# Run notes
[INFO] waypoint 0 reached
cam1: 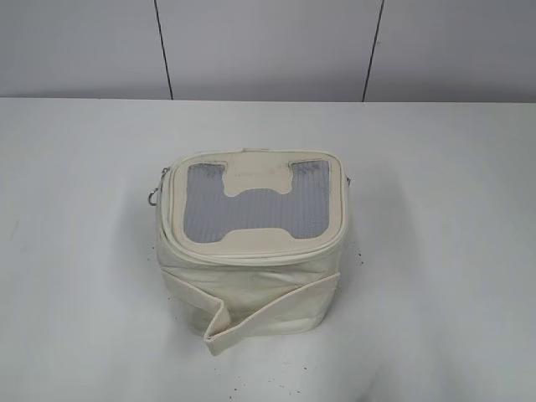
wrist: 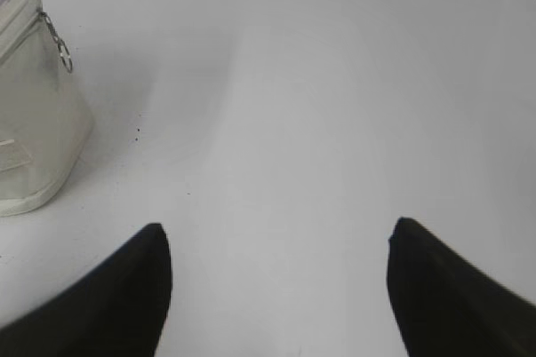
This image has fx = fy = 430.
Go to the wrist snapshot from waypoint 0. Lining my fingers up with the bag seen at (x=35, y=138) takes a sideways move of 7.4 in left.
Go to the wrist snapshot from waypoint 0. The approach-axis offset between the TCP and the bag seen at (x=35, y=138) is 8.8 in.
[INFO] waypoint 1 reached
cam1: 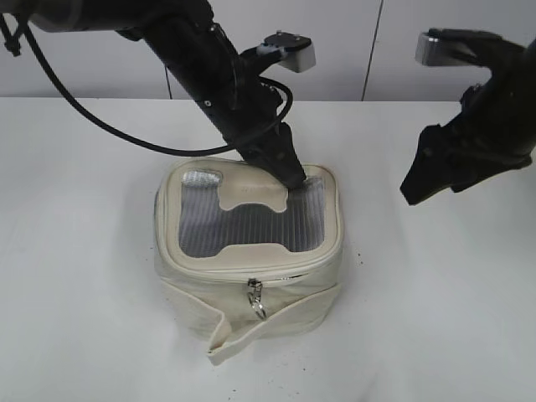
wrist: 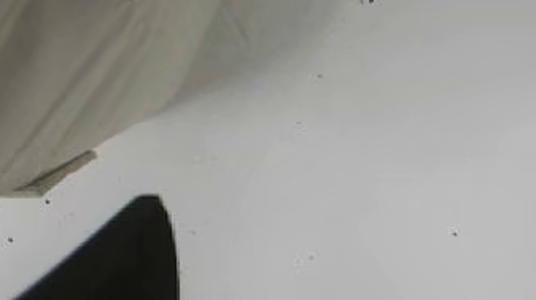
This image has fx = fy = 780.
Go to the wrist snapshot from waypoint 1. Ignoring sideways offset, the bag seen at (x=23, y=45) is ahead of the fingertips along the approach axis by 2.8 in.
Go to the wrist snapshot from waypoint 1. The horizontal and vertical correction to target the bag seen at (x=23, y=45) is 3.0 in left and 0.4 in up.
